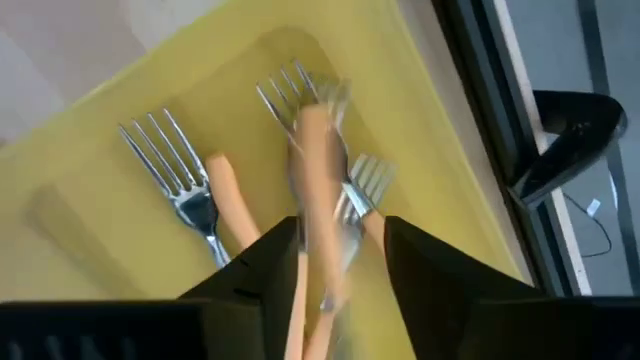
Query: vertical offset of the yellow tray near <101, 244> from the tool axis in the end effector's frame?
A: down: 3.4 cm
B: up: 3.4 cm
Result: A
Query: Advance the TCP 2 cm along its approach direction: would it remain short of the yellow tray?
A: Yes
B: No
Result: A
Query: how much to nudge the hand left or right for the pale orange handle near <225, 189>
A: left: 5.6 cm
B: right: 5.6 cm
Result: A
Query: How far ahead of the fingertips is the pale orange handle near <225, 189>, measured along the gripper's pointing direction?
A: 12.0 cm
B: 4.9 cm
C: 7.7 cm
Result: B
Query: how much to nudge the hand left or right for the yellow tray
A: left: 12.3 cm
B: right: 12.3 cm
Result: A
